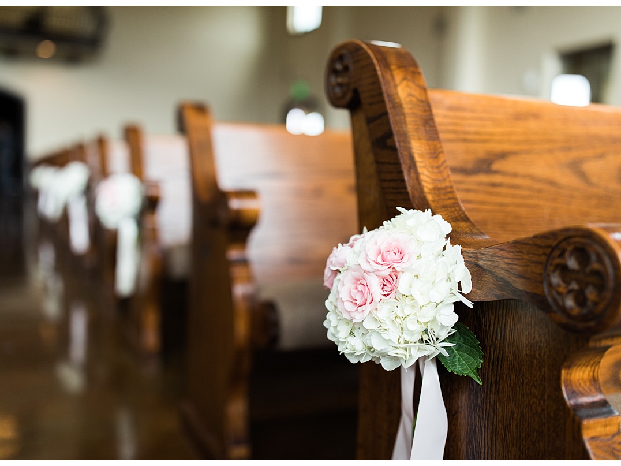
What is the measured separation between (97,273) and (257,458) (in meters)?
2.47

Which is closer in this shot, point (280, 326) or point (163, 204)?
point (280, 326)

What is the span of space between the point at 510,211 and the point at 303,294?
2.16 ft

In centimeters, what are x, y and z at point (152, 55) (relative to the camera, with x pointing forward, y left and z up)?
(1175, 315, 355)

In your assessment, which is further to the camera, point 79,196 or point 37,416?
point 79,196

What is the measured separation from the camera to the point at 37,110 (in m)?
11.6

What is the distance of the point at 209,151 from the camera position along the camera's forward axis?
1769mm

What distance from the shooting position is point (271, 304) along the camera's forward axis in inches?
58.5

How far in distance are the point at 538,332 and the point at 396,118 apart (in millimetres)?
347

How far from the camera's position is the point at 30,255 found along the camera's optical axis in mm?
5313

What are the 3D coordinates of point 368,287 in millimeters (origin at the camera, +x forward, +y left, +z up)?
(706, -69, -65)

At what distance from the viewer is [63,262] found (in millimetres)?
4814

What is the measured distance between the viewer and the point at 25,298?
3.59m

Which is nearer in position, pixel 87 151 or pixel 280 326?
pixel 280 326

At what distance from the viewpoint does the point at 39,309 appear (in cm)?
335

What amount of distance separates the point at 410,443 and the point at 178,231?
1.99 m

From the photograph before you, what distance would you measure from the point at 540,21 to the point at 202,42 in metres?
7.83

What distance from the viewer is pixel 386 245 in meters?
0.71

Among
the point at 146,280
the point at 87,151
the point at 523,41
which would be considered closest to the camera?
the point at 146,280

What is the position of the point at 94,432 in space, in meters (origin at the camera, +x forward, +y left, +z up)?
(1.84, 0.67, -0.62)

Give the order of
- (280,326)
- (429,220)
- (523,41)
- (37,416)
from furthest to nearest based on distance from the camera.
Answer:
(523,41) → (37,416) → (280,326) → (429,220)

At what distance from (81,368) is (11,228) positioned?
5641 mm

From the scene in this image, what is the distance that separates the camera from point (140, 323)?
2543 mm
